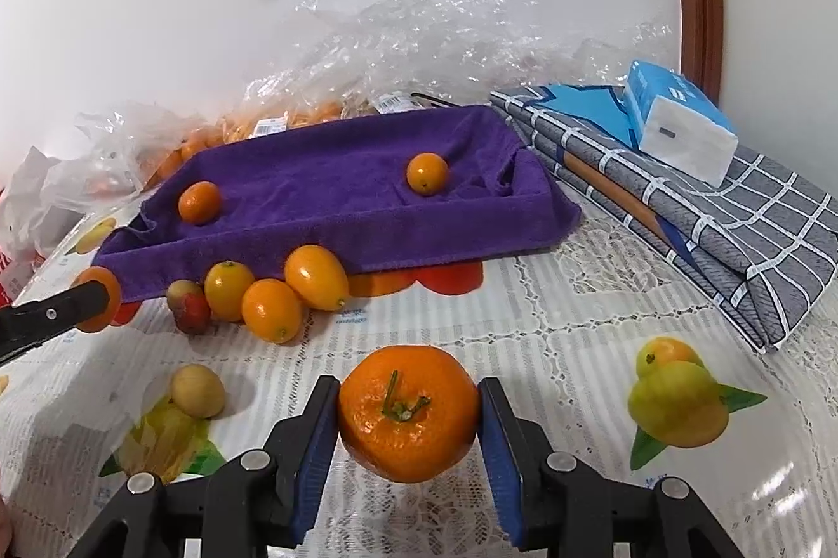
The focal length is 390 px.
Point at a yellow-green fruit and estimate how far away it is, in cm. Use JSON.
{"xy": [677, 404], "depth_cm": 13.8}
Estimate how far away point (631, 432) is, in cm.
13.4
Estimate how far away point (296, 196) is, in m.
0.320
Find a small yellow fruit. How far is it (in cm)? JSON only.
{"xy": [197, 390], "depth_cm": 15.8}
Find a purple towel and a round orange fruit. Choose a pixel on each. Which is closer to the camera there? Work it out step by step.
Purple towel: at (331, 184), depth ≈ 32.7 cm
Round orange fruit: at (409, 404), depth ≈ 9.8 cm
Comparison: 9.8 < 32.7
Closer to the camera: round orange fruit
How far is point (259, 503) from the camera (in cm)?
6.5
